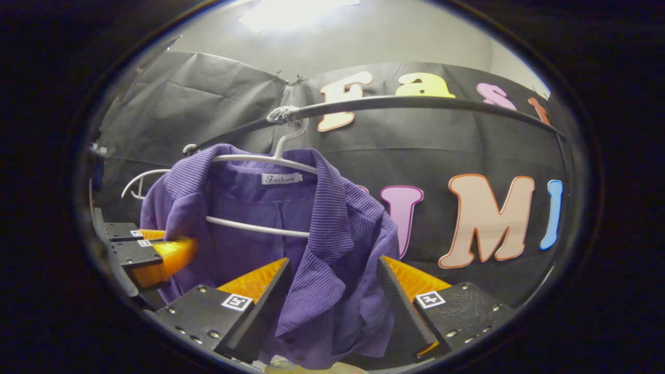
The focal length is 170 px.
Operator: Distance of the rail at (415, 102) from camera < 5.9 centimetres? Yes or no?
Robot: no
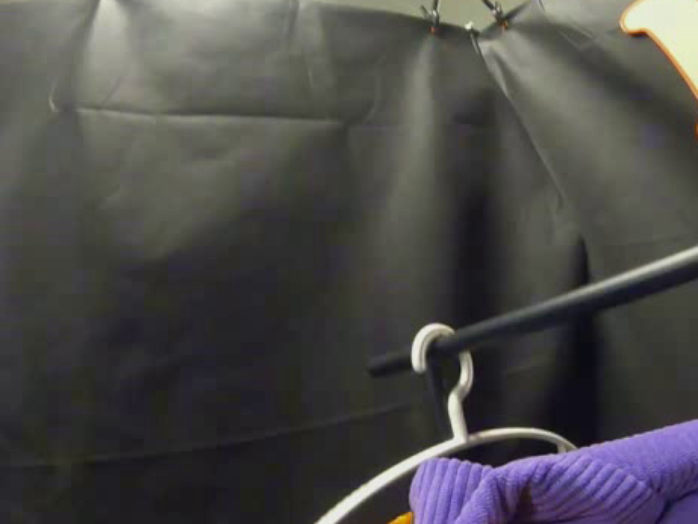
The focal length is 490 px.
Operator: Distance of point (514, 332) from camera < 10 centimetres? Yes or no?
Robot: no
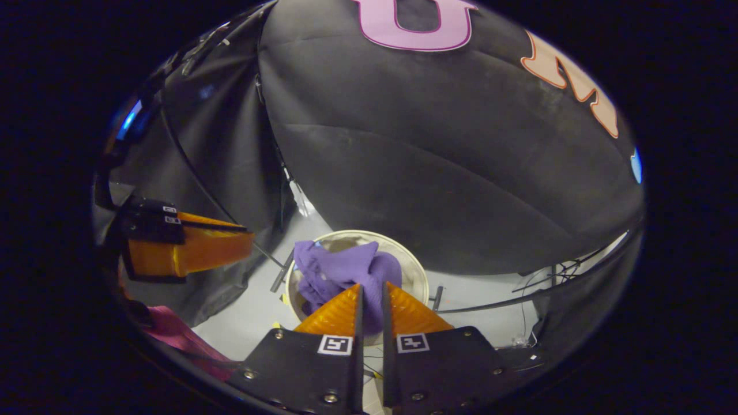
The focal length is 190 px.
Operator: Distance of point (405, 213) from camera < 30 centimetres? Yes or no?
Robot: no
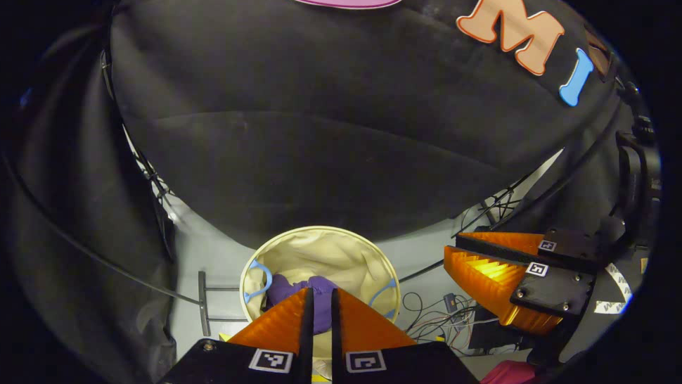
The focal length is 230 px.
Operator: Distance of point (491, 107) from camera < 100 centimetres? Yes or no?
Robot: yes
